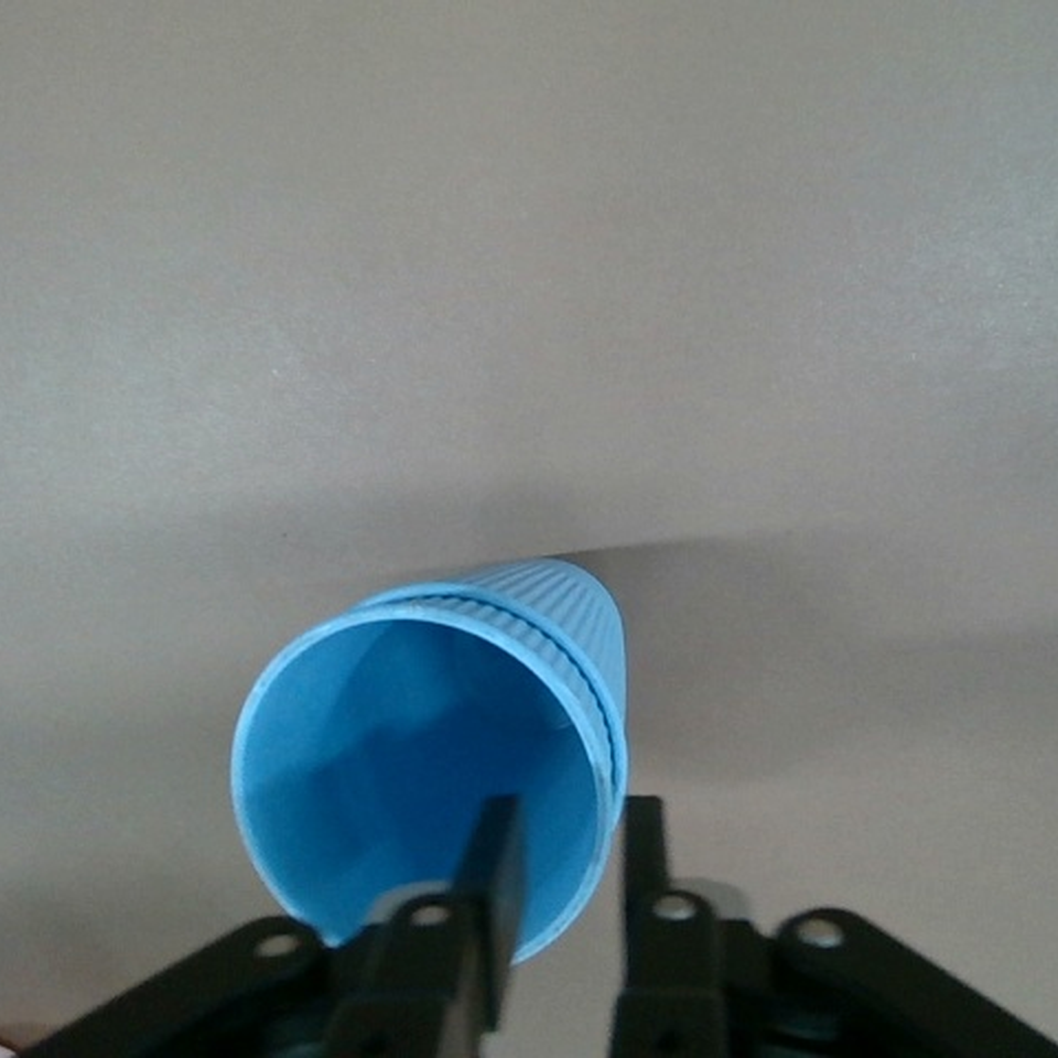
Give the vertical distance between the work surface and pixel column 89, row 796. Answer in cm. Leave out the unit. 0.0
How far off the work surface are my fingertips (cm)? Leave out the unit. 13.5
